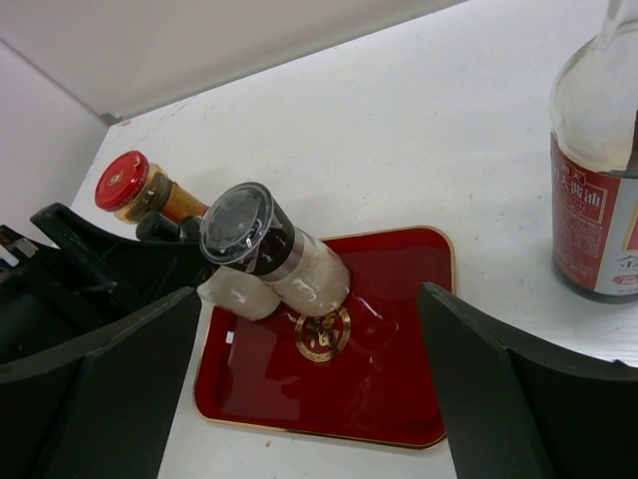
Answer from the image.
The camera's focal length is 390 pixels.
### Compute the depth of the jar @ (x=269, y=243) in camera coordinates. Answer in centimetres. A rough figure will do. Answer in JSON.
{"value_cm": 26}

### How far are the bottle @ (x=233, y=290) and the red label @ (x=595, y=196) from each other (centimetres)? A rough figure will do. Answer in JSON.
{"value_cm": 26}

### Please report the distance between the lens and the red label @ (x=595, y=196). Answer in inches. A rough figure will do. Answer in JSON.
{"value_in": 6}

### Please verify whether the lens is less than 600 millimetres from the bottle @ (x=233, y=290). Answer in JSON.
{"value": true}

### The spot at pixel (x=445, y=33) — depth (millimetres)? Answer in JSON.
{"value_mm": 444}

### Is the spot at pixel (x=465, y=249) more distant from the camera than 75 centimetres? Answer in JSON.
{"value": false}

